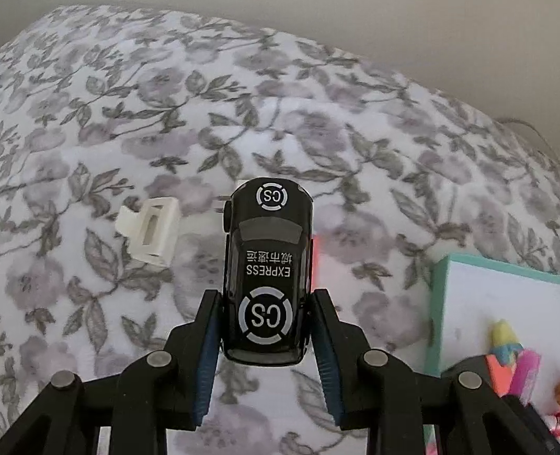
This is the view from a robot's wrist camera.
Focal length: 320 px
the clip at (151, 234) depth (from camera) = 23.5 cm
greater camera distance (the glossy black toy car at (268, 270), the bedspread at (54, 150)) = The bedspread
deeper object, the spot at (341, 255) vs the spot at (439, 174) = The spot at (439, 174)
line length the spot at (511, 255) to the clip at (151, 234) = 35.9 cm
sensor-to-spot at (511, 255) distance = 28.7 cm
depth reading for the spot at (490, 131) = 37.5 cm
